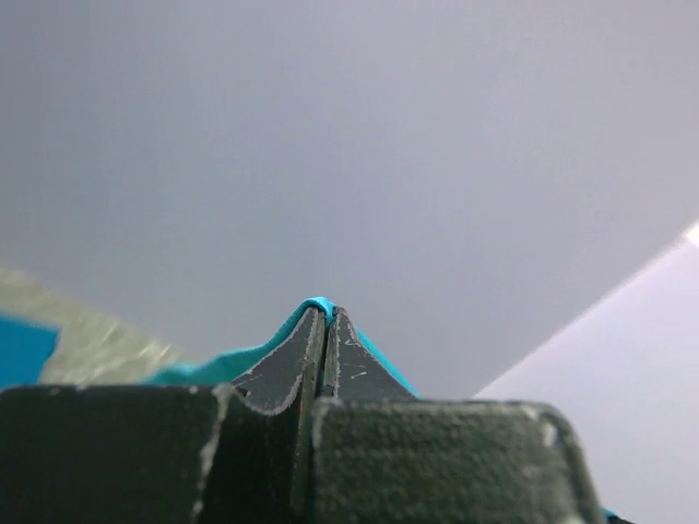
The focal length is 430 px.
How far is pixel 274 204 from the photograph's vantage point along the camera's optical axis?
69.6 centimetres

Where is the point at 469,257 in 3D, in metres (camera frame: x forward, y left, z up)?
(0.827, -0.234, 0.015)

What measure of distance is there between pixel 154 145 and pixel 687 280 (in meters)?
1.027

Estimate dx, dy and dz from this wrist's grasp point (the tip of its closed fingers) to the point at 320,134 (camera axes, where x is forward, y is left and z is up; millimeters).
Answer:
(498, 36, 215)

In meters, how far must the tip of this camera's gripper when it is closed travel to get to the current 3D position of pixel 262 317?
0.691

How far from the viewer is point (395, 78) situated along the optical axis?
0.619m

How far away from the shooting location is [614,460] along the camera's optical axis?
31.42 inches

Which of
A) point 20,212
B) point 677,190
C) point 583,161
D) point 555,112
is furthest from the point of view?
point 677,190

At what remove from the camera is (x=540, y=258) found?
0.860m

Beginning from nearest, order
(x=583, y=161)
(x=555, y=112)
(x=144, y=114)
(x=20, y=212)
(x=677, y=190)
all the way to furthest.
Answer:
1. (x=144, y=114)
2. (x=20, y=212)
3. (x=555, y=112)
4. (x=583, y=161)
5. (x=677, y=190)

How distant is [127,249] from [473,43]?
619 millimetres

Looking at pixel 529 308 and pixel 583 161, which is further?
pixel 529 308

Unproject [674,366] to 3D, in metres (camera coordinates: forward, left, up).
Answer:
(0.807, -0.623, -0.194)

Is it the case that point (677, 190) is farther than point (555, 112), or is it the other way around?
point (677, 190)

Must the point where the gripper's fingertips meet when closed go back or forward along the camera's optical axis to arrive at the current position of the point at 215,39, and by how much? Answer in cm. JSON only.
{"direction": "forward", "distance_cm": 40.5}

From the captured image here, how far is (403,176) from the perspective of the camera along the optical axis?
27.91 inches

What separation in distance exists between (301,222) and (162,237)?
228 mm

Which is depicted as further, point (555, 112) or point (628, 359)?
point (628, 359)

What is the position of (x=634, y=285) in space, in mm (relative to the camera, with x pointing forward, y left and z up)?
(936, -633, -46)

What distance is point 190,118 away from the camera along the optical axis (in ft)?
1.971

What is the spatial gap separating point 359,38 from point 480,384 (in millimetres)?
832

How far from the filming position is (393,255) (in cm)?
79.5

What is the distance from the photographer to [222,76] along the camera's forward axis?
1.901ft

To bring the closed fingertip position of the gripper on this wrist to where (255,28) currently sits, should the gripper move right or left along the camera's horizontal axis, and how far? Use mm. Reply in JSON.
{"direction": "left", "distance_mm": 116}

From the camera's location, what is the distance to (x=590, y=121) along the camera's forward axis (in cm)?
70.9

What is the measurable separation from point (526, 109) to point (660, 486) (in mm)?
683

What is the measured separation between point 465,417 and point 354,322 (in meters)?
0.843
